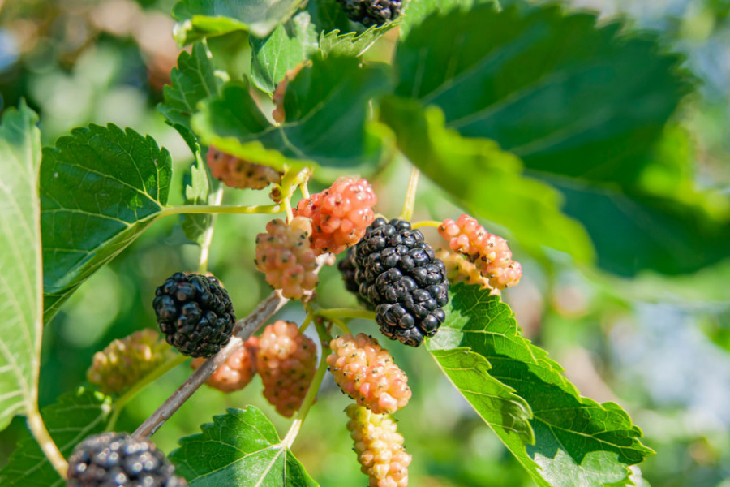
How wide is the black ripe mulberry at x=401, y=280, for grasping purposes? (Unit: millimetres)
Looks like 16 mm.
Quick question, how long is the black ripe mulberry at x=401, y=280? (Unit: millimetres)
Probably 23 mm.
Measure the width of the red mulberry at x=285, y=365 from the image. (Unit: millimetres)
It's about 12 mm across.
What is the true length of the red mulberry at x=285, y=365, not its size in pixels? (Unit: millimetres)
Around 19 mm, longest side.
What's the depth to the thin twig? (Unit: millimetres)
Looks like 146 mm.
